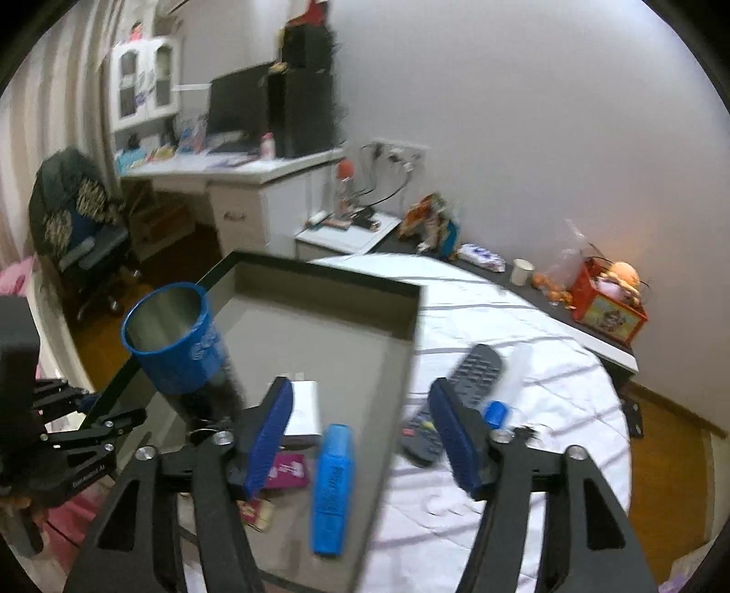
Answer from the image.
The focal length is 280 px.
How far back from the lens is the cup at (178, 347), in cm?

Relative to the camera, the cup at (178, 347) sits at a depth of 13.2cm.

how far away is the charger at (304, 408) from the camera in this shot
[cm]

The camera is separated from the charger at (304, 408) by 20.6cm.

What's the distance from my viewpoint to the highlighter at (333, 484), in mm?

The highlighter at (333, 484) sits 171mm from the camera.

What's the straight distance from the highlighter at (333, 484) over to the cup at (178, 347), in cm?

The cup at (178, 347) lies at a distance from the highlighter at (333, 484) of about 13.6cm.

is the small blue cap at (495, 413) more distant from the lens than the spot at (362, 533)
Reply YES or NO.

YES.

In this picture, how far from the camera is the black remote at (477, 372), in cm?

The camera sees the black remote at (477, 372) at a depth of 25.7cm.

